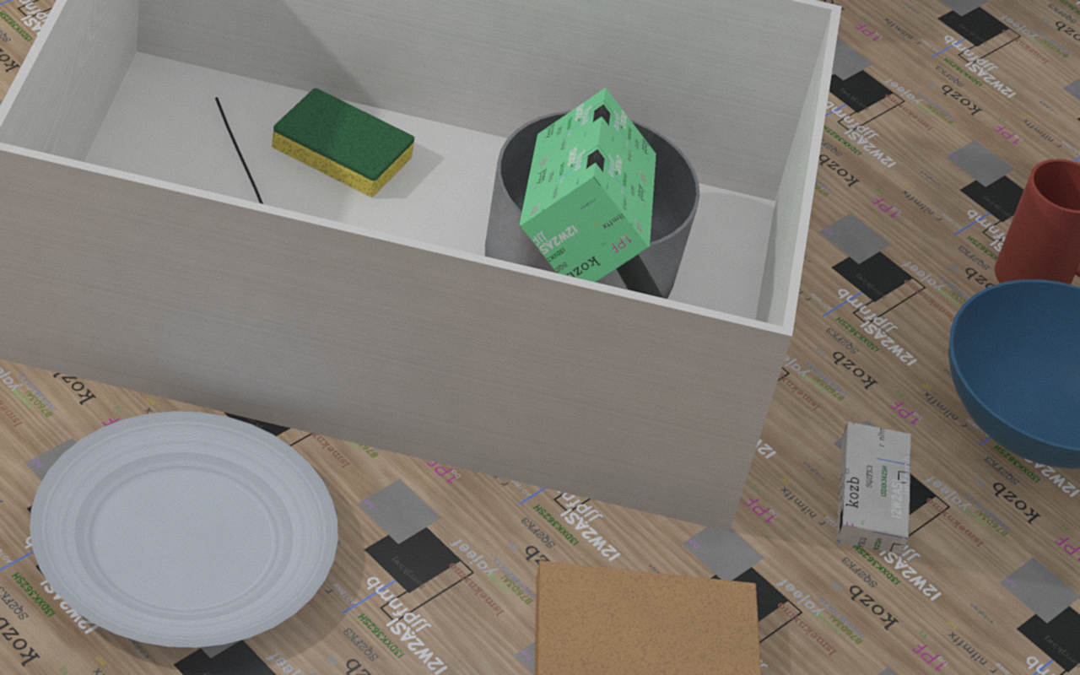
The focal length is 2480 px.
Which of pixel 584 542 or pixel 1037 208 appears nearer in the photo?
pixel 584 542

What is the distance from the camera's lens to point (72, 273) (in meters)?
1.864

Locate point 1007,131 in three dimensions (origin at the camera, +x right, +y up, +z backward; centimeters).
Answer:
(43.9, 19.4, -233.4)

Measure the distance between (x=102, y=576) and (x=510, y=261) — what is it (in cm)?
44.8

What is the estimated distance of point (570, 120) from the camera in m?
2.045

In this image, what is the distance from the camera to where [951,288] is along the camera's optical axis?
216.9cm

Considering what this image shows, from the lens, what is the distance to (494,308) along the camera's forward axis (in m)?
1.811

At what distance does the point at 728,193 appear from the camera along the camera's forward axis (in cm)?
220.7

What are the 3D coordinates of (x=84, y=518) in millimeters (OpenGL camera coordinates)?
(-337, -134, -1837)

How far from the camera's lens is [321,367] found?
188.7 cm

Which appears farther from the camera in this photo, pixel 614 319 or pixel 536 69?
pixel 536 69

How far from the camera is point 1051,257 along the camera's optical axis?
6.996 ft

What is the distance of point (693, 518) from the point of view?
6.333 ft

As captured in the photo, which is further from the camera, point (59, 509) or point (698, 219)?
point (698, 219)

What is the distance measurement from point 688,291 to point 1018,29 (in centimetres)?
55.0

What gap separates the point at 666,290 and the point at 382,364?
1.030 feet

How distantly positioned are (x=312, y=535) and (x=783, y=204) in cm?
51.4
